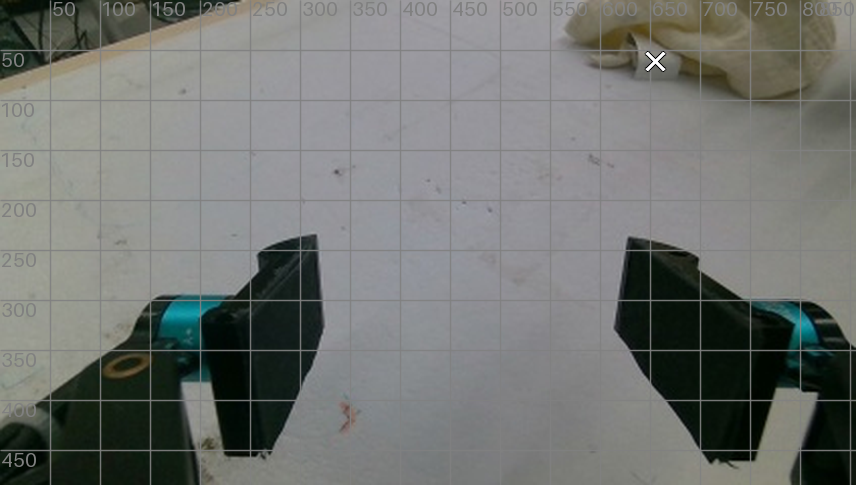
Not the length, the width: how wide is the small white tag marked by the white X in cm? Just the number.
3

